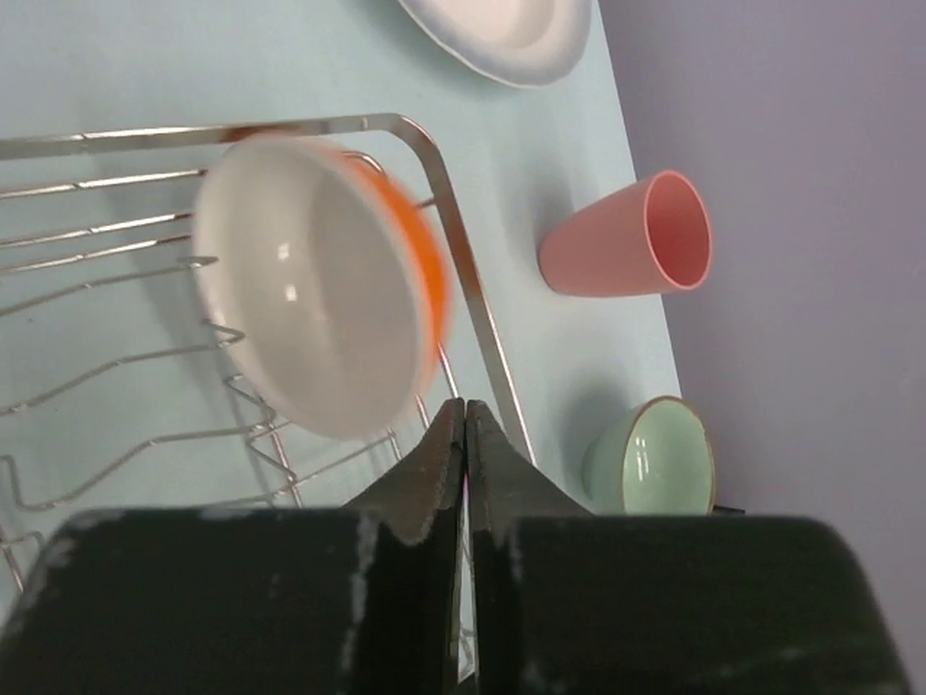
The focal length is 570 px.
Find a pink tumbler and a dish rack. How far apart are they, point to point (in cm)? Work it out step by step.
Pink tumbler: at (641, 239), depth: about 34.7 cm
Dish rack: at (91, 288), depth: about 25.2 cm
Difference in the image plane: about 27.9 cm
Depth difference = 34.7 - 25.2 = 9.5 cm
Straight-line distance = sqrt(difference in the image plane^2 + depth difference^2) = sqrt(27.9^2 + 9.5^2) = 29.5 cm
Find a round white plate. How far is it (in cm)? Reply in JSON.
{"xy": [518, 42], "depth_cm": 41.5}
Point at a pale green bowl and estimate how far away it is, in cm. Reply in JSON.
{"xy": [647, 464], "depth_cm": 45.3}
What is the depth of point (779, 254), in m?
0.499
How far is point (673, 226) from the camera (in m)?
0.403
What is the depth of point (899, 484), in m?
0.469
